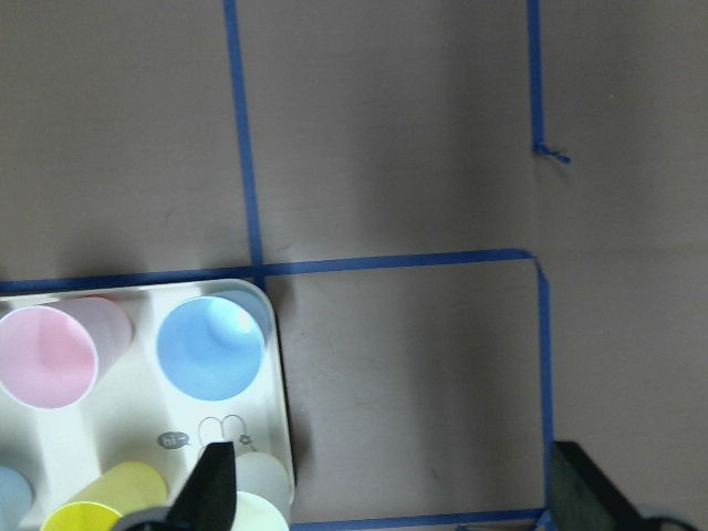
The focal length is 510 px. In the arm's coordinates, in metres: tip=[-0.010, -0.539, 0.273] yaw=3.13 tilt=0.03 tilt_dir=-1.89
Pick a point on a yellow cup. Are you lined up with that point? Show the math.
Yellow cup: at (131, 487)
Going straight down, the gripper lands at: (370, 308)
Gap right in the image: about -0.194 m
Gap up in the image: about -0.133 m
Image right, in the arm's axes = (cos(yaw), sin(yaw)) = (cos(3.13), sin(3.13)) = (-1.000, 0.012)
Image up, in the arm's axes = (-sin(yaw), cos(yaw)) = (-0.012, -1.000)
Move = gap right * image right + gap up * image up = -0.194 * (-1.000, 0.012) + (-0.133) * (-0.012, -1.000) = (0.196, 0.131) m
Target = tip + move = (-0.010, -0.539) + (0.196, 0.131) = (0.186, -0.408) m
Length of the move = sqrt(0.196^2 + 0.131^2) = 0.236 m
Lined up (within 0.02 m)? 0.236 >= 0.02, so no
